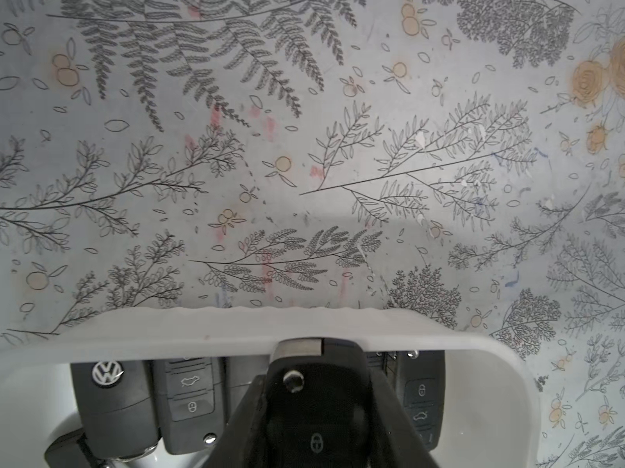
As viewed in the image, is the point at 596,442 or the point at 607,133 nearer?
the point at 607,133

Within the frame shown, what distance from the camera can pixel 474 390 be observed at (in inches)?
5.94

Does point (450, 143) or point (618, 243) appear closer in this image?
point (450, 143)

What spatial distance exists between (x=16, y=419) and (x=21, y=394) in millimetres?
10

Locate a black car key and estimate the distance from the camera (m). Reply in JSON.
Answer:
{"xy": [314, 408], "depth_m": 0.077}

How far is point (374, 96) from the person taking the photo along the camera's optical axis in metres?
0.157

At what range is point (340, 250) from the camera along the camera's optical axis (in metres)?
0.163

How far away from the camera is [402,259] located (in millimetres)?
173

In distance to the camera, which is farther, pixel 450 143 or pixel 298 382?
pixel 450 143

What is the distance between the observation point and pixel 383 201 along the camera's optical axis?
0.165 metres

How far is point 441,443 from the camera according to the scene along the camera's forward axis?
176mm

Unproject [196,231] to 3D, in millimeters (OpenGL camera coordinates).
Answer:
(-64, 1, -145)

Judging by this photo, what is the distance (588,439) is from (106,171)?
16.32 inches

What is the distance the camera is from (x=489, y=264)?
0.187 metres

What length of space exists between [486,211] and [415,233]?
5.6 centimetres

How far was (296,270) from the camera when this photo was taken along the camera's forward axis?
0.159 m

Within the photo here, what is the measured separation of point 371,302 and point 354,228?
0.048 metres

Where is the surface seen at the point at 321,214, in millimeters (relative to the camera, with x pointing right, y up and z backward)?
(5, 11, -158)
